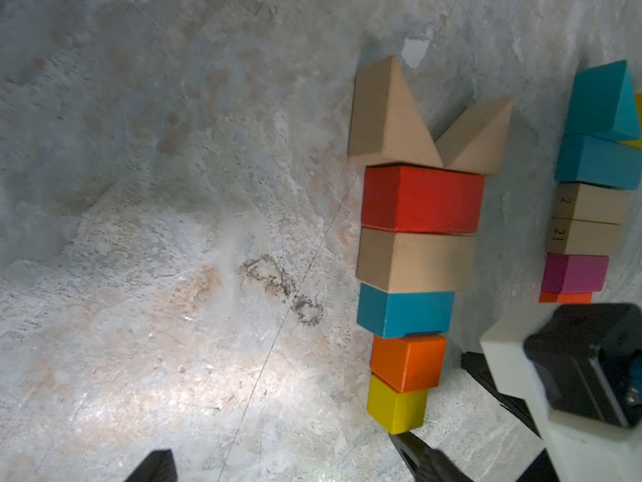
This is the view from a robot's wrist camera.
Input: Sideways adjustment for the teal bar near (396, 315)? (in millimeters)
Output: 56 millimetres right
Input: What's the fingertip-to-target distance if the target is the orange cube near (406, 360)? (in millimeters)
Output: 113 millimetres
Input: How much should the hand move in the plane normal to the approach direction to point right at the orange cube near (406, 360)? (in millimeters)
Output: 63 millimetres right and 38 millimetres down
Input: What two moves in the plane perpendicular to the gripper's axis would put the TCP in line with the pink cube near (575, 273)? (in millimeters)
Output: 219 millimetres right and 32 millimetres down
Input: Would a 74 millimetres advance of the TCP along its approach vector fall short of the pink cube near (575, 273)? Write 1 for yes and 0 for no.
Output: 1
